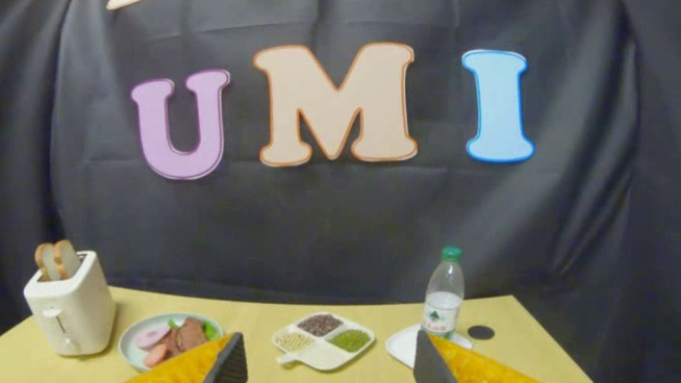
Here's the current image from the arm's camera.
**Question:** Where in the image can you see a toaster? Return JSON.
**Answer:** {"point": [69, 305]}

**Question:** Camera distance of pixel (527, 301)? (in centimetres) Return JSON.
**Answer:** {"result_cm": 78.3}

